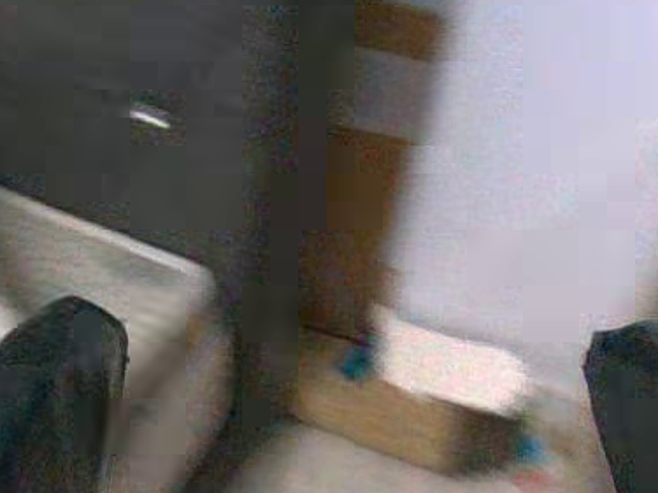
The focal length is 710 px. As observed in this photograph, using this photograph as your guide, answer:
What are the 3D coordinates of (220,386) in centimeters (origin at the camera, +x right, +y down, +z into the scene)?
(-13.1, 16.9, 83.0)

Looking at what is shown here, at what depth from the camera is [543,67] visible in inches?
38.52

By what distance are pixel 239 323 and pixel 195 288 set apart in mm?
77

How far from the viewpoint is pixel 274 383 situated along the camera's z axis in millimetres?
980

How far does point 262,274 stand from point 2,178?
34.3 cm

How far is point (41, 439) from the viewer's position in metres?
0.07

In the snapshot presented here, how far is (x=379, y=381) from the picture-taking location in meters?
1.11

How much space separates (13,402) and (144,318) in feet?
2.24

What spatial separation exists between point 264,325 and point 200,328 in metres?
0.13

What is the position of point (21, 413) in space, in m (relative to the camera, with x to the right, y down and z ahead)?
(-0.029, 0.016, 0.064)

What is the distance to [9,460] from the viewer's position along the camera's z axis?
0.06m

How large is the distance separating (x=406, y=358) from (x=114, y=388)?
109.1 cm

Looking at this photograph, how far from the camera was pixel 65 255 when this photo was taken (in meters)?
0.79

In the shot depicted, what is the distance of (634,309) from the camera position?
1100mm

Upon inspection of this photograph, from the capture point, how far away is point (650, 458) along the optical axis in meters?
0.09

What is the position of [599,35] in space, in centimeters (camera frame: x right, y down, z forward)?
(34.1, -26.5, 94.1)

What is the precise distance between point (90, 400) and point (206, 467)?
82.0cm

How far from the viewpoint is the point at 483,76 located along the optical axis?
3.306 ft
